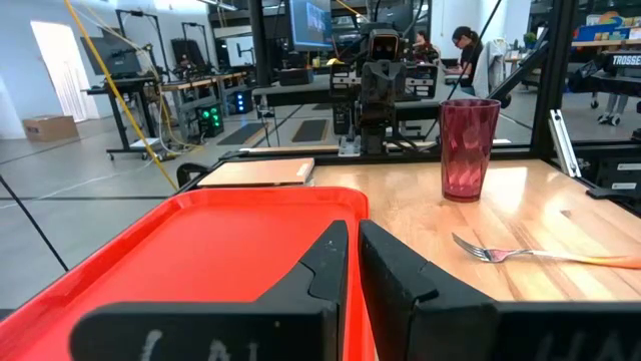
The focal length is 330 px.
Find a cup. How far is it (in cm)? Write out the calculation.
Location: (468, 114)
Opposite edges: (470, 99), (470, 201)
Apparent size = 201 - 99 = 102 px
True size ≈ 16.7 cm
Distance = focal length × true size / apparent size = 330 × 16.7 / 102 = 54.0 cm
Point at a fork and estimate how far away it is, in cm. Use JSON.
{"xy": [488, 255], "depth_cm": 40.2}
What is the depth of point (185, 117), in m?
4.470
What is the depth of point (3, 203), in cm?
310.6
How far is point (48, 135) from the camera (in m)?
5.059
